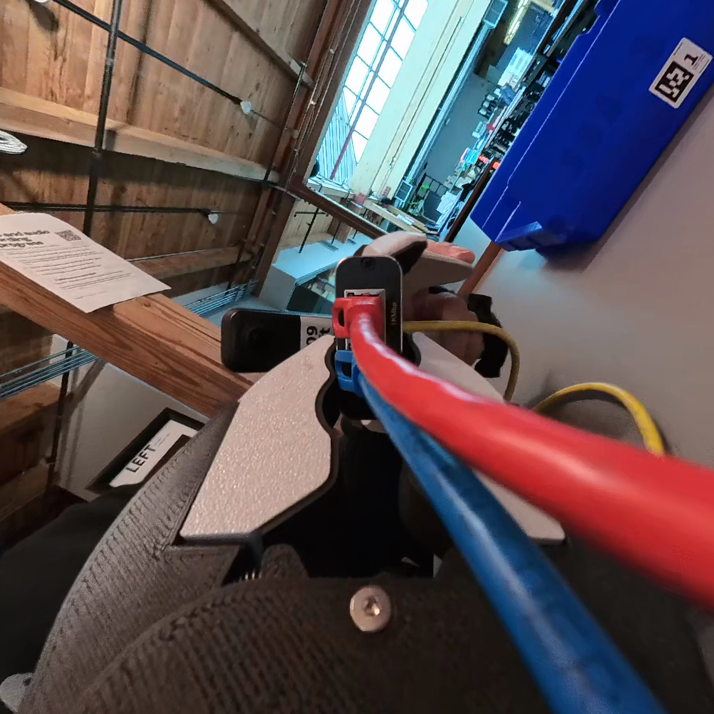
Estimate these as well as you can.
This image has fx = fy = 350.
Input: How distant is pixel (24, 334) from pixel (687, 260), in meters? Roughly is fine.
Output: 4.20 meters
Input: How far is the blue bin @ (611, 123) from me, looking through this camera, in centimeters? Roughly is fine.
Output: 29 centimeters
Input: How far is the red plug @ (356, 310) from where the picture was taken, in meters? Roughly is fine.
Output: 0.11 meters
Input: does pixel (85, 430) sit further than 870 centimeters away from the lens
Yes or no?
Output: no
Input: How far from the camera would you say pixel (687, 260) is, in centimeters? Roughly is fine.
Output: 20 centimeters
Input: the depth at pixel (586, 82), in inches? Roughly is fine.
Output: 11 inches
